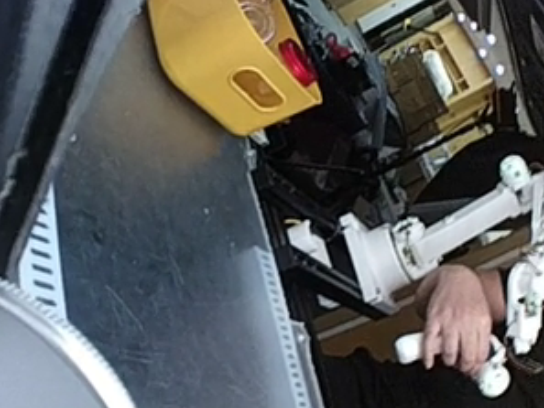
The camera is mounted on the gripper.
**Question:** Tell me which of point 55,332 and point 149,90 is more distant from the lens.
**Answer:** point 149,90

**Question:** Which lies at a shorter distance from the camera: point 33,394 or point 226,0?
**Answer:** point 33,394

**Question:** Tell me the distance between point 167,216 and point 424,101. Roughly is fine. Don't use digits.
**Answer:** three hundred ninety-two centimetres

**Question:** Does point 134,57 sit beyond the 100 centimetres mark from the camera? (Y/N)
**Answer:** N

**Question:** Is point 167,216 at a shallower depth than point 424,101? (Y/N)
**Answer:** Y

